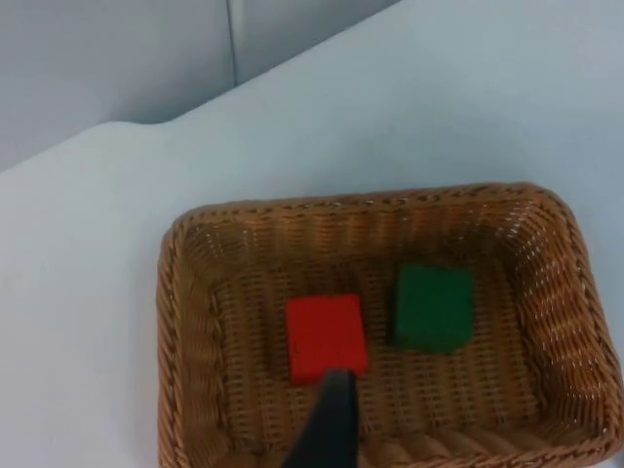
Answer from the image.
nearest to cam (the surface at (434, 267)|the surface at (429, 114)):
The surface at (434, 267)
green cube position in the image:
(434, 306)
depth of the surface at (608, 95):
55.3 centimetres
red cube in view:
Y
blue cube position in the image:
Not found
